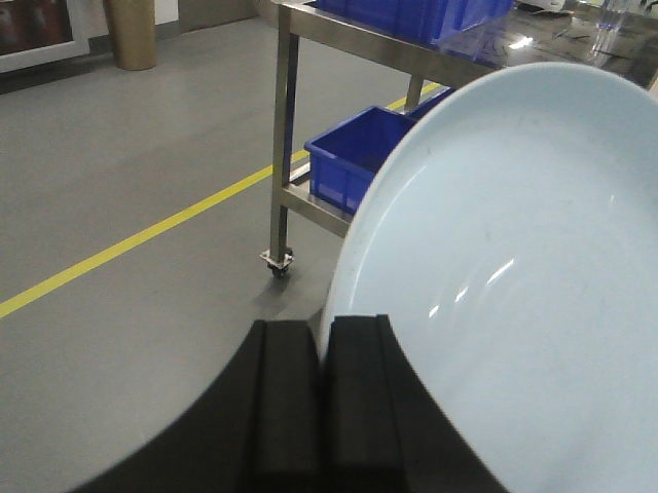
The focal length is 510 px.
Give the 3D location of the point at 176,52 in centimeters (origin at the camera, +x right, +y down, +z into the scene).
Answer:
(-90.1, -109.7, 325.7)

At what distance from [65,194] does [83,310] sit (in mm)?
640

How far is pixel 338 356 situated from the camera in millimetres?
101

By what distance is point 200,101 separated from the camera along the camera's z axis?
2739 mm

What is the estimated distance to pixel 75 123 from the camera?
239.5 cm

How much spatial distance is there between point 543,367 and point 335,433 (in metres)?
0.114

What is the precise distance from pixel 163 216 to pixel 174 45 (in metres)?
1.893

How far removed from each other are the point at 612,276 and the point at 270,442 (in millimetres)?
152

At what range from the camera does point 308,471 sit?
0.073 m

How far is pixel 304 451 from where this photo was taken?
7.7 cm

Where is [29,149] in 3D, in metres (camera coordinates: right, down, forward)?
(-1.229, -0.319, 2.178)

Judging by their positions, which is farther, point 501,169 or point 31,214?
point 31,214

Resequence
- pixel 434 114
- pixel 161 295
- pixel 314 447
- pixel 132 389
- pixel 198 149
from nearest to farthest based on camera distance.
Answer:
pixel 314 447 → pixel 434 114 → pixel 132 389 → pixel 161 295 → pixel 198 149

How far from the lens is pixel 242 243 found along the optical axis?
1812mm

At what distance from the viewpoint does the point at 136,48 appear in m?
2.925

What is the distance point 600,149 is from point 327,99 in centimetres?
281.6

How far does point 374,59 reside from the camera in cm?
105.3

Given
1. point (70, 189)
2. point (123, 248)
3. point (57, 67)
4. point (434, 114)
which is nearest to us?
point (434, 114)

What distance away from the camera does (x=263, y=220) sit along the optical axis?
1.937 m

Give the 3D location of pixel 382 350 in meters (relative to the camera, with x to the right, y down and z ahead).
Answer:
(0.013, 0.026, 0.104)

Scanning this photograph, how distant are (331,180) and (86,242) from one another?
930mm

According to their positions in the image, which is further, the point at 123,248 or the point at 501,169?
the point at 123,248

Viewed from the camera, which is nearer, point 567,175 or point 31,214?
point 567,175
